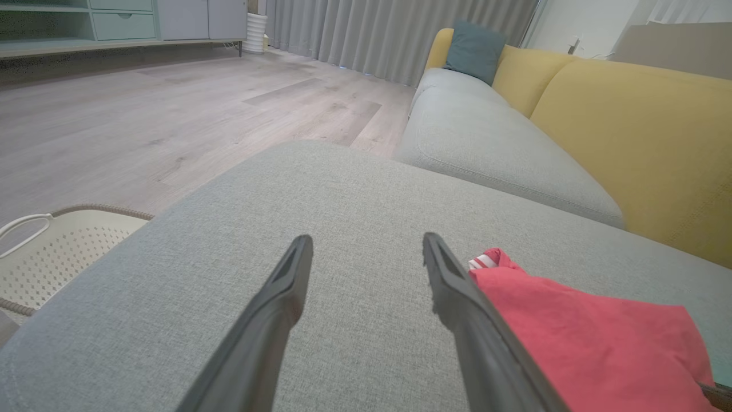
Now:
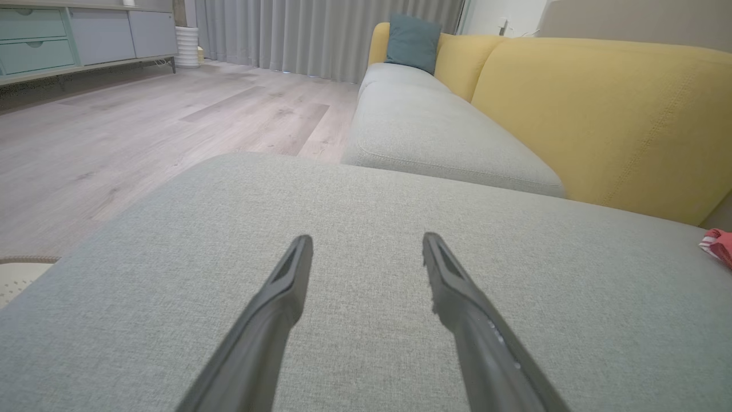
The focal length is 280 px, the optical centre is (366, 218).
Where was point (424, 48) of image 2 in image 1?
[485, 58]
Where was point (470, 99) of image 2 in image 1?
[529, 116]
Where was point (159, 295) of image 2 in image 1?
[257, 258]
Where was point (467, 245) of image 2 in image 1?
[534, 260]
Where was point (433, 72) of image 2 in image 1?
[492, 83]
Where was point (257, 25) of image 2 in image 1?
[322, 19]
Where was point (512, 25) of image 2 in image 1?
[584, 45]
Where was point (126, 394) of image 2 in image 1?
hidden
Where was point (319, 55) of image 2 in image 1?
[377, 54]
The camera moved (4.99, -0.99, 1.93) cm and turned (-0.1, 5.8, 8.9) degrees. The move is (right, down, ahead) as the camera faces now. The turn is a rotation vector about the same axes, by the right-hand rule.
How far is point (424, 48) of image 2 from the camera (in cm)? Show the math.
Same point in image 1: (485, 58)
Lens distortion: small
Corrected for the turn = (485, 58) rotated by (0.1, -5.8, -8.9) degrees = (428, 49)
Disparity in x = 428 - 424 = 4 px, too small to triangulate
Depth by eye ≈ 247.0 cm
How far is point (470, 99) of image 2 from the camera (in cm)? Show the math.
Same point in image 1: (529, 116)
Lens distortion: small
Corrected for the turn = (529, 116) rotated by (0.1, -5.8, -8.9) degrees = (477, 100)
Disparity in x = 477 - 470 = 7 px, too small to triangulate
Depth by eye ≈ 161.3 cm
